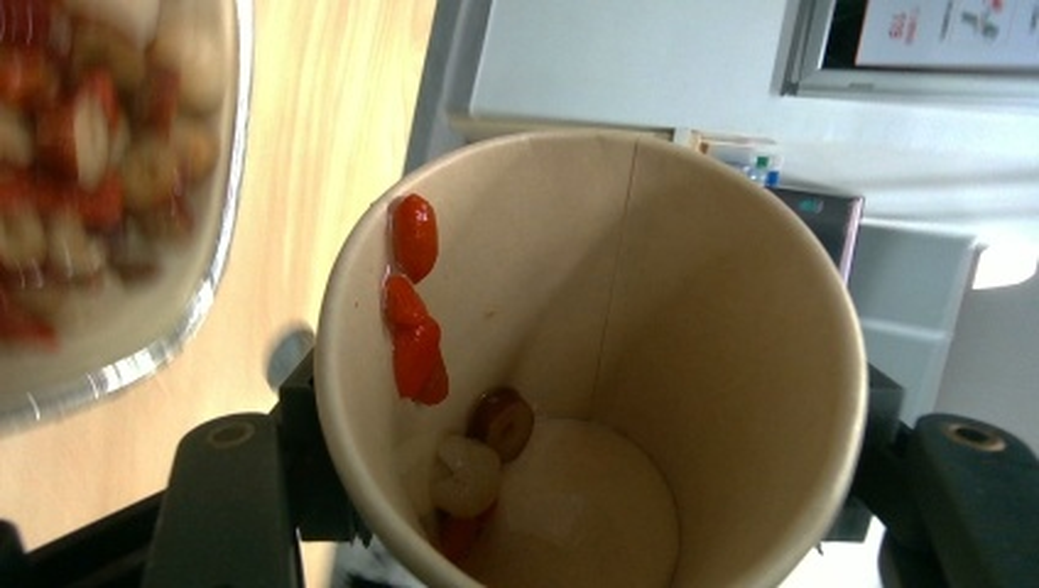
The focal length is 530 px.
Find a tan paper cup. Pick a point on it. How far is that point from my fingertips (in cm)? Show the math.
Where the fingertips would meet: pixel (560, 324), depth ≈ 11.2 cm
Tan paper cup: pixel (633, 287), depth ≈ 12.1 cm
Forward = object depth − fingertip depth = 12.1 − 11.2 = 0.9 cm
Right of the fingertips ≈ 1.7 cm
Down from the fingertips ≈ -0.8 cm
Distance = √(forward² + right² + down²) = √(0.9² + 1.7² + (-0.8)²) = 2.1 cm
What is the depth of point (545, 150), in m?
0.10
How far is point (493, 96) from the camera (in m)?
1.55
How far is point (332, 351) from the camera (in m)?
0.07
